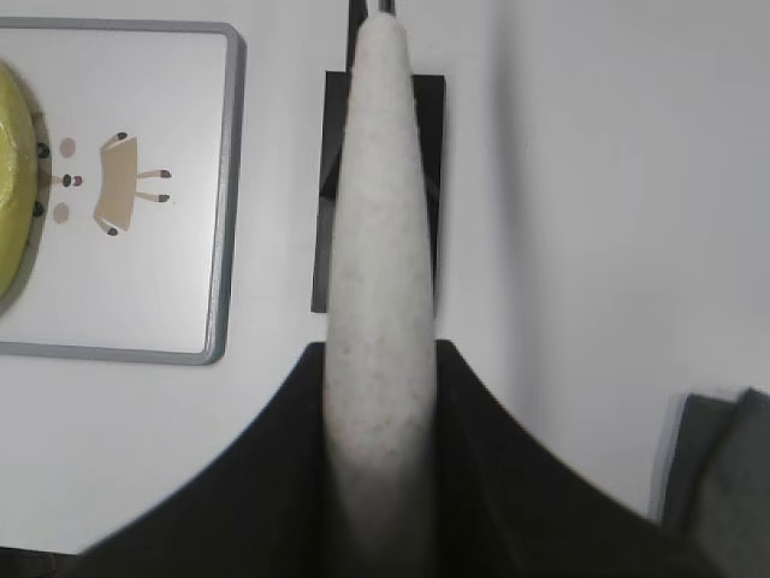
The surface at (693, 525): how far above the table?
Approx. 1.7 cm

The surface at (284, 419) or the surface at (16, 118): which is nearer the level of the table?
The surface at (16, 118)

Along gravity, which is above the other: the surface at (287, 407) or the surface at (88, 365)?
The surface at (287, 407)

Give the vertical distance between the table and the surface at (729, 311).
Approx. 0.0 cm

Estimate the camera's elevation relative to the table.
Approx. 37.6 cm

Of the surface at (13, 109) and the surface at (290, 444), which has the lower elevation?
The surface at (13, 109)

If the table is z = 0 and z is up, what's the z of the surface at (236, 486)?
Approx. 30.4 cm

